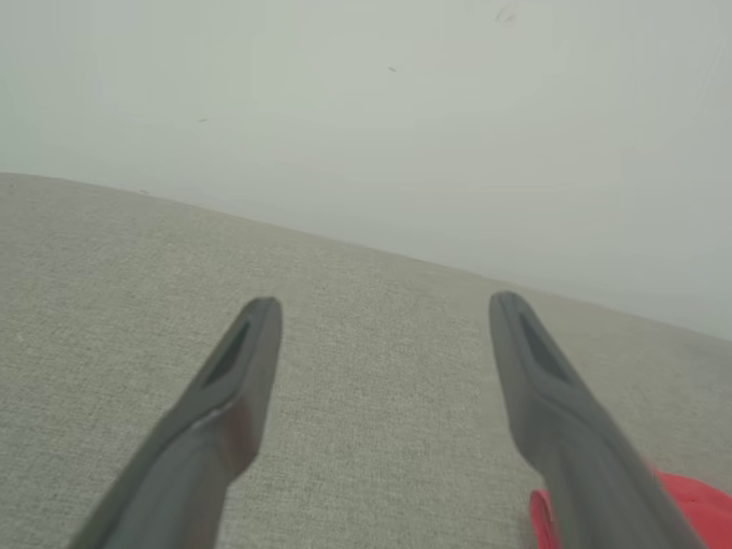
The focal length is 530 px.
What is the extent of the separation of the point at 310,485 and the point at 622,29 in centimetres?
60.8

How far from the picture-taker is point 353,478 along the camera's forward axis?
0.262 m

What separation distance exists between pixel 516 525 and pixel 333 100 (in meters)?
0.522

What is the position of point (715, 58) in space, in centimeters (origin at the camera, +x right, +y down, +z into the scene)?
(42.4, -26.4, 59.4)

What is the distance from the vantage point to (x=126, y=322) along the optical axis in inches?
12.84

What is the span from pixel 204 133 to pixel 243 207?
0.337 ft

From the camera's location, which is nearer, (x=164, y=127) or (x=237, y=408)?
(x=237, y=408)

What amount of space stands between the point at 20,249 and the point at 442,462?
316mm

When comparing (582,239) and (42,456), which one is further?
(582,239)

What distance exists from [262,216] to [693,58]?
22.61 inches

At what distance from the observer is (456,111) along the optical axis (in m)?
0.637

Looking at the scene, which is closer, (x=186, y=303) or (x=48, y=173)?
(x=186, y=303)

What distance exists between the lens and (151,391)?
0.281m

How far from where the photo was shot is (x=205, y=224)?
49.6 centimetres

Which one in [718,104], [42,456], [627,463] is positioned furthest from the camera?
[718,104]

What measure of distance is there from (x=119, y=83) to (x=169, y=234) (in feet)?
1.013

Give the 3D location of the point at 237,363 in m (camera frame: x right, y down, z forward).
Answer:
(-0.020, 0.014, 0.084)

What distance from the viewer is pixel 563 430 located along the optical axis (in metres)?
0.073

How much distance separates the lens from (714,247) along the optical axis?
69.9 cm

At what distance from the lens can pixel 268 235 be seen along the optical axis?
1.652ft

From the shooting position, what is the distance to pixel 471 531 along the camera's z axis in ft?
0.823

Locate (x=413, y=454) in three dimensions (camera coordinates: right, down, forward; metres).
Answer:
(0.026, 0.098, 0.284)

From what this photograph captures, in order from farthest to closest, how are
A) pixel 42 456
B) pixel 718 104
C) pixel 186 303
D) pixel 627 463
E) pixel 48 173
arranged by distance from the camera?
1. pixel 48 173
2. pixel 718 104
3. pixel 186 303
4. pixel 42 456
5. pixel 627 463
